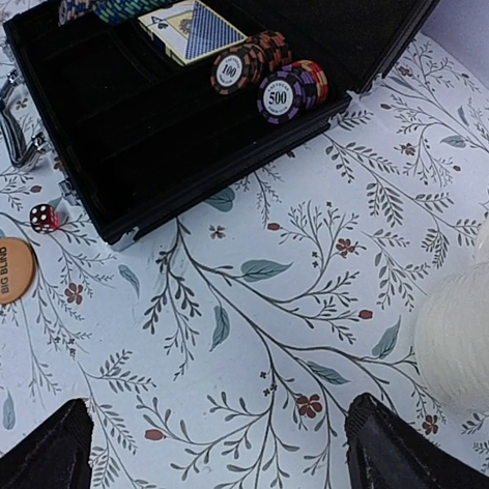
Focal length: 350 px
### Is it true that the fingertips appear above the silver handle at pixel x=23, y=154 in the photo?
Nope

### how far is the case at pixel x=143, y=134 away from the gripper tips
21.1 centimetres

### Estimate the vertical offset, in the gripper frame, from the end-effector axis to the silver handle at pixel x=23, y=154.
Up 4.4 centimetres

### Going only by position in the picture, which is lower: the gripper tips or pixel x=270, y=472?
Pixel x=270, y=472

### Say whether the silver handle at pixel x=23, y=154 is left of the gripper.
Yep

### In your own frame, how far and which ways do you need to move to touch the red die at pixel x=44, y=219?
Left 11.6 centimetres; up 0.5 centimetres; forward 14.2 centimetres

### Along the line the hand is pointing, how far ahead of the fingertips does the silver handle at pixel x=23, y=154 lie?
17.8 centimetres

